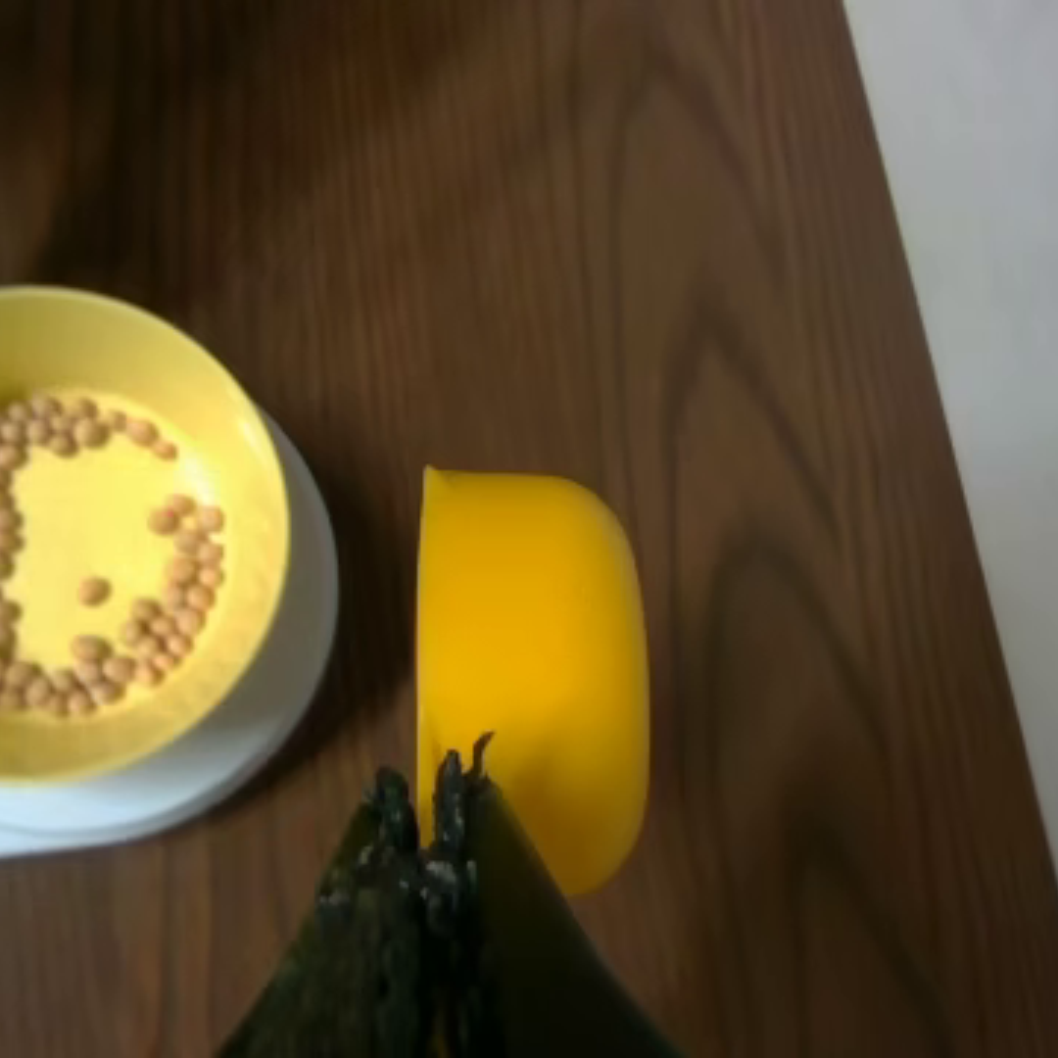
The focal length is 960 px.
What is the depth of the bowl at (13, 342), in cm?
23.7
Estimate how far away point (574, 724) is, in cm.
12.4
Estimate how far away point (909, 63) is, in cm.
40.0
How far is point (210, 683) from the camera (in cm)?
25.2
